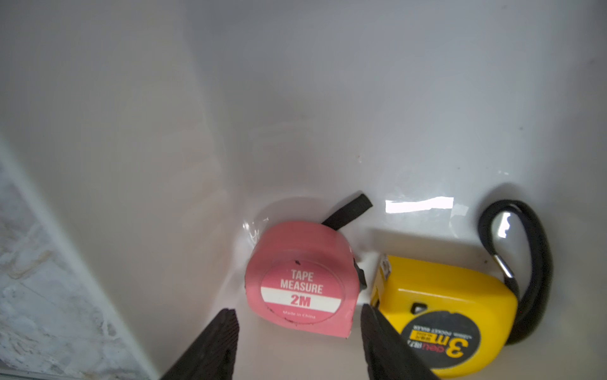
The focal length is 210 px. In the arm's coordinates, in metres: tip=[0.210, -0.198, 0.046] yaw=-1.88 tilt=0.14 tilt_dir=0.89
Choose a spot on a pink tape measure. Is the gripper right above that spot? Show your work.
Pink tape measure: at (300, 279)
Going straight down, the gripper lands at: (303, 295)
Offset right in the image: about -0.001 m
Offset up in the image: about 0.010 m
Image right, in the arm's axes = (cos(yaw), sin(yaw)) = (cos(-1.88), sin(-1.88)) = (-0.304, -0.953)
Image up, in the arm's axes = (-sin(yaw), cos(yaw)) = (0.953, -0.304)
Move = offset right * image right + offset up * image up = -0.001 * (-0.304, -0.953) + 0.010 * (0.953, -0.304) = (0.010, -0.002) m
Target = tip + move = (0.210, -0.198) + (0.010, -0.002) = (0.220, -0.200) m
Length of the move = sqrt(0.010^2 + (-0.002)^2) = 0.010 m
Lined up (within 0.02 m)? 0.010 < 0.02, so yes
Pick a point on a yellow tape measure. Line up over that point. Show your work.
Yellow tape measure: at (443, 312)
Going straight down, the gripper lands at: (303, 295)
Offset right in the image: about 0.062 m
Offset up in the image: about 0.005 m (as if seen from straight overhead; perspective puts the point's pixel below the landing spot)
Image right, in the arm's axes = (cos(yaw), sin(yaw)) = (cos(-1.88), sin(-1.88)) = (-0.304, -0.953)
Image up, in the arm's axes = (-sin(yaw), cos(yaw)) = (0.953, -0.304)
Move = offset right * image right + offset up * image up = 0.062 * (-0.304, -0.953) + 0.005 * (0.953, -0.304) = (-0.014, -0.061) m
Target = tip + move = (0.210, -0.198) + (-0.014, -0.061) = (0.196, -0.259) m
Length of the move = sqrt((-0.014)^2 + (-0.061)^2) = 0.063 m
Lined up to begin with (within 0.02 m)? 0.063 >= 0.02, so no
